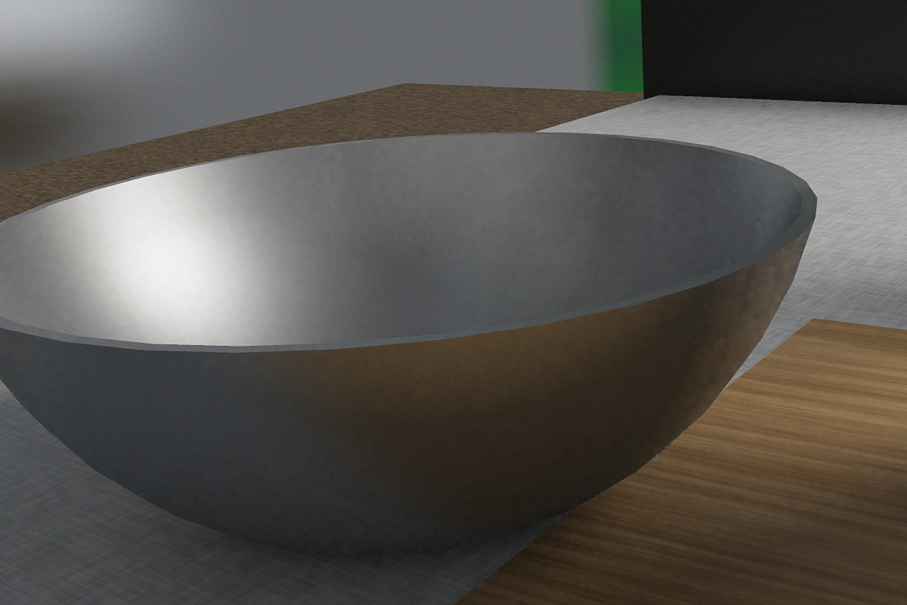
Prompt: From where this photo was taken, how far away is the bowl at 387,272 (inches)?
Response: about 14.3 inches

Prompt: Guess how far pixel 735,144 is from the lens. In inches, please.
Response: about 25.6 inches

Prompt: Which is farther away in this picture, pixel 819,295 or pixel 757,268?
Response: pixel 819,295

